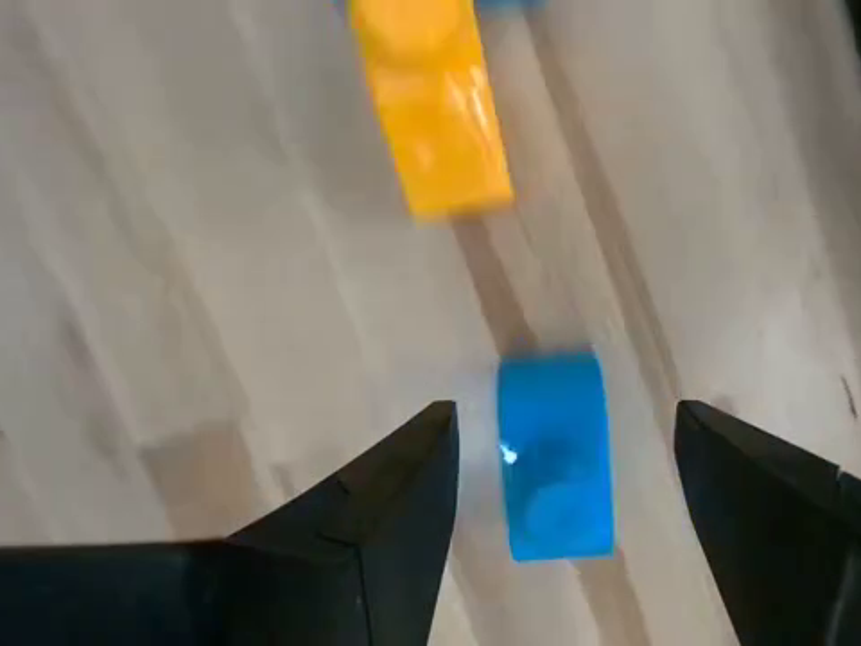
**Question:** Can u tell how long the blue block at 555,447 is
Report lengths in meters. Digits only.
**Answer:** 0.060

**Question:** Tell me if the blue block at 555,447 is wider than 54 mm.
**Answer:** No

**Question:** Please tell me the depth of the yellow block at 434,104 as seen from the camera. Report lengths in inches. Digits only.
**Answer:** 6.1

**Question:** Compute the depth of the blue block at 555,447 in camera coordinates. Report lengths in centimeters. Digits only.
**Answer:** 16.4

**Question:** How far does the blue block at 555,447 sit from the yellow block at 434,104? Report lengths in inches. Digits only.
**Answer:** 3.9

